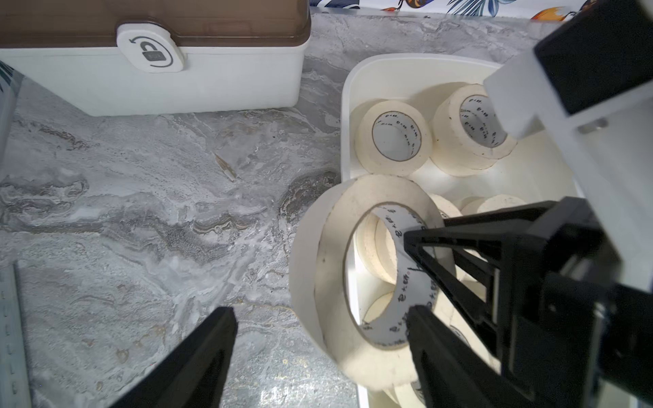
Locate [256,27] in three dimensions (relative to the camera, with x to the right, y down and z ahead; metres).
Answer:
(-0.073, -0.174, 0.229)

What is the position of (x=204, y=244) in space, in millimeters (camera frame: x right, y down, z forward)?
(-169, 51, 314)

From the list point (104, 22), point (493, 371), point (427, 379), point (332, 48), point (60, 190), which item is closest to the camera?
point (493, 371)

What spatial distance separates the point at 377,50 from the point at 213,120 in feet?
1.065

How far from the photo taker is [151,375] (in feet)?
0.209

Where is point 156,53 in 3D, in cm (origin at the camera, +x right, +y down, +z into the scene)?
(-17.0, -14.0, 21.5)

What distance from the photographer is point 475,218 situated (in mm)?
146

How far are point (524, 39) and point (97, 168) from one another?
832 millimetres

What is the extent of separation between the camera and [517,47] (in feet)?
1.595

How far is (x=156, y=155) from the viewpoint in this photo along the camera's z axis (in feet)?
1.072

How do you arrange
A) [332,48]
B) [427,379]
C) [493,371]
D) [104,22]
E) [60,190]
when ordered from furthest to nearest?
[332,48], [60,190], [104,22], [427,379], [493,371]

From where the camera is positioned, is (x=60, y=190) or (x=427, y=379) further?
(x=60, y=190)

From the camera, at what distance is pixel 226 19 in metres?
0.217

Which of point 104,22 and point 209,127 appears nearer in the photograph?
point 104,22

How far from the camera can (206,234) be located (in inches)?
12.47

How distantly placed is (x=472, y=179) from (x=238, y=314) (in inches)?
16.42

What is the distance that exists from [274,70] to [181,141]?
0.586 feet

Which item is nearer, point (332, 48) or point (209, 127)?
point (209, 127)

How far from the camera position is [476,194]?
394 mm

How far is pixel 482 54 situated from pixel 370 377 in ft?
1.932

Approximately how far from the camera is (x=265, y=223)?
13.05 inches

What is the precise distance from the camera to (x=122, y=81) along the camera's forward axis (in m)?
0.257
